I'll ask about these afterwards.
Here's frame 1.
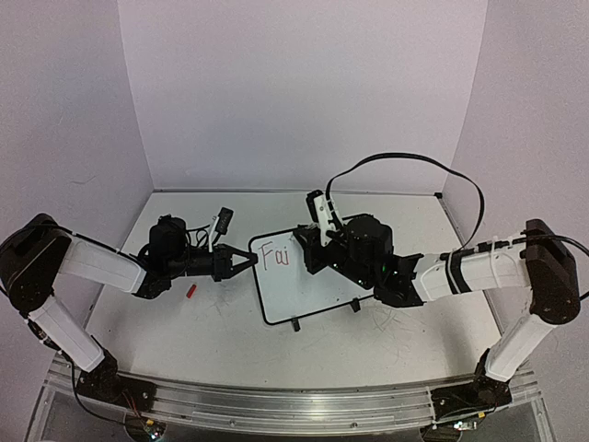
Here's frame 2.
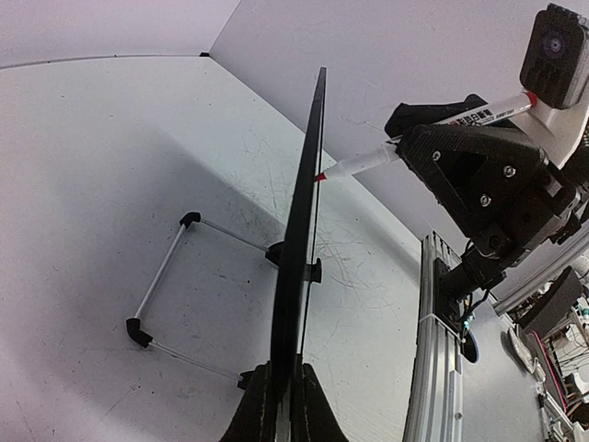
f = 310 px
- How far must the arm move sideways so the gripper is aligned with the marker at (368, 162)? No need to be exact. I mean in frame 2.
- Right 37 mm
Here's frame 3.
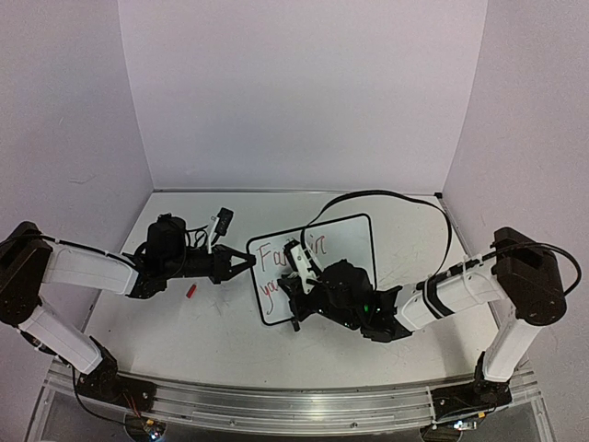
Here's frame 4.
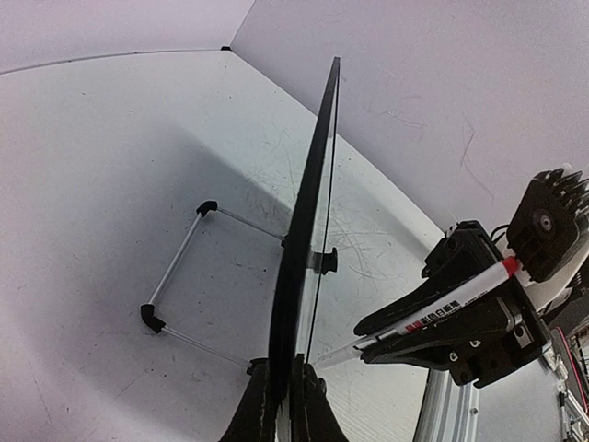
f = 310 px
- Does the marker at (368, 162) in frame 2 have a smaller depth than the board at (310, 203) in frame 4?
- No
